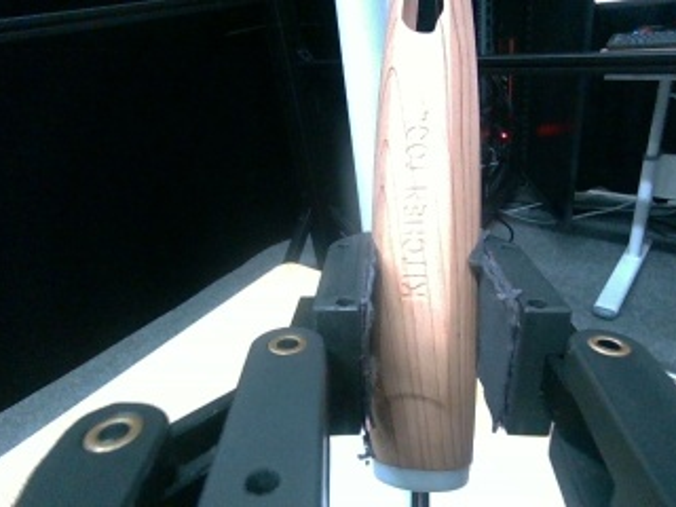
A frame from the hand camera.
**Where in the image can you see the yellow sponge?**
No yellow sponge in view, so I can't say.

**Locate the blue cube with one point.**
This photo doesn't show any blue cube.

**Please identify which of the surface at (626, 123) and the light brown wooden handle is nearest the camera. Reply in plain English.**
The light brown wooden handle, by the look of it.

